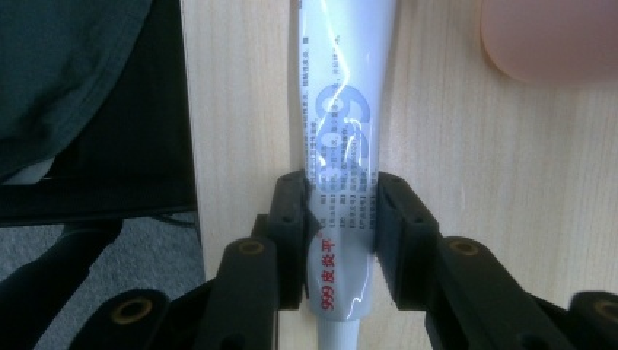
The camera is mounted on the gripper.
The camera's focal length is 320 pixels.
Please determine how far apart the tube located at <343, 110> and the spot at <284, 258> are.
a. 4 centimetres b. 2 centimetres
a

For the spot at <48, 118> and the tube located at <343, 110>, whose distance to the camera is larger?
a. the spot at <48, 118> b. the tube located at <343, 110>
a

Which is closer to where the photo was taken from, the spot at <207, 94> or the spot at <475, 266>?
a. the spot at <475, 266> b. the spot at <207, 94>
a

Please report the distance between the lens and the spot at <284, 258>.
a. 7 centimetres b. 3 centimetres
a

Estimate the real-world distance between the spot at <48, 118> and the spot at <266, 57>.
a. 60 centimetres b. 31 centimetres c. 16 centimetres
c

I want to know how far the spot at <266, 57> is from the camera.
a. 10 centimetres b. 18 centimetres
a

